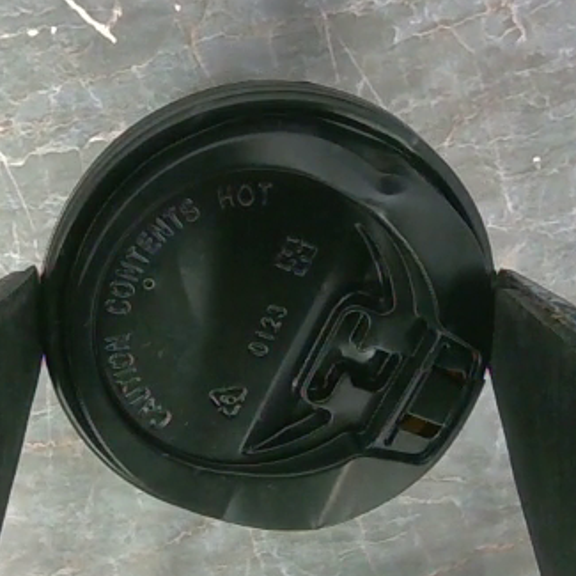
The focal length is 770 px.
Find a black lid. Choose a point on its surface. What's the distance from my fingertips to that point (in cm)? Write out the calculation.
Where the fingertips would meet: pixel (260, 287), depth: about 15.0 cm
Black lid: pixel (270, 264), depth: about 13.6 cm
Ahead = object depth - fingertip depth = 13.6 - 15.0 = -1.4 cm
Right of the fingertips: about 0.2 cm
Down from the fingertips: about -0.5 cm
Distance = sqrt(ahead^2 + right^2 + down^2) = sqrt((-1.4)^2 + 0.2^2 + (-0.5)^2) = 1.5 cm
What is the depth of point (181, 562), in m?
0.32
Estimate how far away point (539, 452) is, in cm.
11.8
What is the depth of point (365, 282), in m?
0.14
